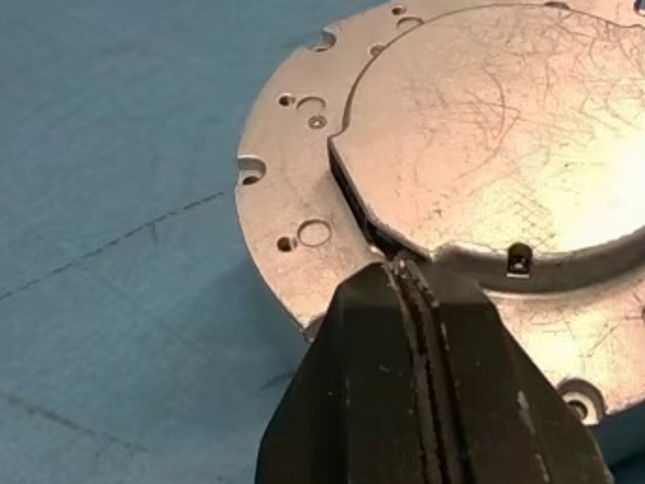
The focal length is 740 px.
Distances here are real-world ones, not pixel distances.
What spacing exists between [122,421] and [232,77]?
0.120 meters

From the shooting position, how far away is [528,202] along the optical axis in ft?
0.369

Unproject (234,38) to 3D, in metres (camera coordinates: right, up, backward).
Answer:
(-0.029, 0.067, -0.239)

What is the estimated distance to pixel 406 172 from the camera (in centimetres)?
11.9

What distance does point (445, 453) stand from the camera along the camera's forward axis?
0.064m

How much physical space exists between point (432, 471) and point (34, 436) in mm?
92

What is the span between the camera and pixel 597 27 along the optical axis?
131mm

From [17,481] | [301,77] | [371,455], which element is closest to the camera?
[371,455]

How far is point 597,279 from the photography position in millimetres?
109

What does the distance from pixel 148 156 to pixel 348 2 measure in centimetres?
10.2

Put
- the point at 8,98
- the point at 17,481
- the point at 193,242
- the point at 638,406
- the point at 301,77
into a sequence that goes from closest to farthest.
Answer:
the point at 638,406 < the point at 17,481 < the point at 301,77 < the point at 193,242 < the point at 8,98

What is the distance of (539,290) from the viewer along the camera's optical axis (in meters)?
0.110

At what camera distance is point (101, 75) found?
228 millimetres

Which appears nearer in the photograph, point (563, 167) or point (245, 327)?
point (563, 167)

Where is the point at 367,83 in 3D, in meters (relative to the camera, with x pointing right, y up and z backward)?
(0.008, 0.029, -0.133)

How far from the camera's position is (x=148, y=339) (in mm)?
146

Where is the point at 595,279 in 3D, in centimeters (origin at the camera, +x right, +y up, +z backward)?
(4.1, -0.6, -10.9)

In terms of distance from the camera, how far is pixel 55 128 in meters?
0.207

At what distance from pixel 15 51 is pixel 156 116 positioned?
7.3 centimetres

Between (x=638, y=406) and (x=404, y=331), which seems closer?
(x=404, y=331)

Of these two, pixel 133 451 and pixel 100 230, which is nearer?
pixel 133 451

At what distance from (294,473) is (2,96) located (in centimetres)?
19.6

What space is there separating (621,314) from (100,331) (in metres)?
0.098
